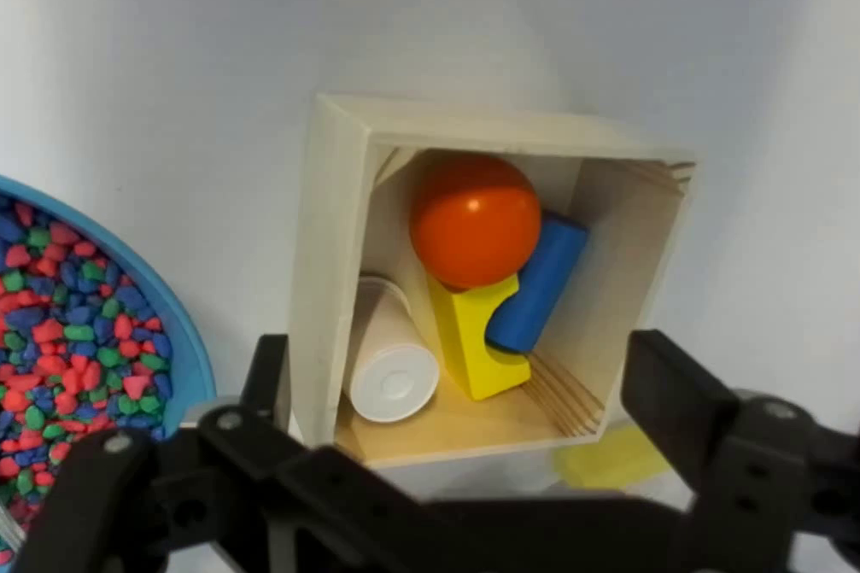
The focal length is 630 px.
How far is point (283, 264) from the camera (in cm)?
26.7
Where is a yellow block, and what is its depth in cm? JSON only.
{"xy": [488, 371], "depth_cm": 27.8}
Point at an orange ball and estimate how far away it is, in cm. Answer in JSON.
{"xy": [477, 204], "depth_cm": 23.1}
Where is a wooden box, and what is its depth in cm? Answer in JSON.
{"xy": [610, 178], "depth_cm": 25.9}
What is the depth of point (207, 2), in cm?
21.4
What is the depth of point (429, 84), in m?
0.250
